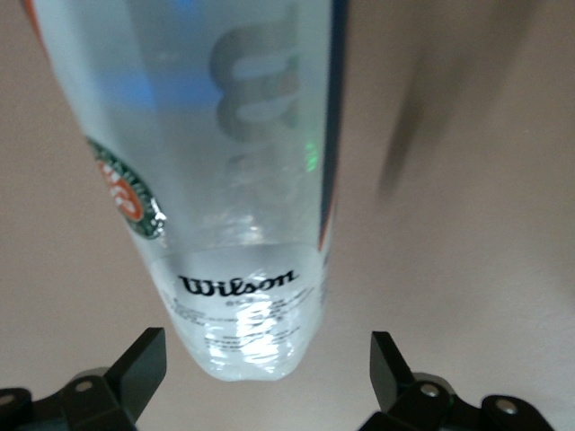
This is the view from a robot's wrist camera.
(1) Which vertical way does the arm shift, in its camera's picture, to aim straight at the can at (243, 180)?
Solution: up
(2) From where this photo was taken, how far away is the can at (243, 180)? In cm, please. Round it.
Solution: 8
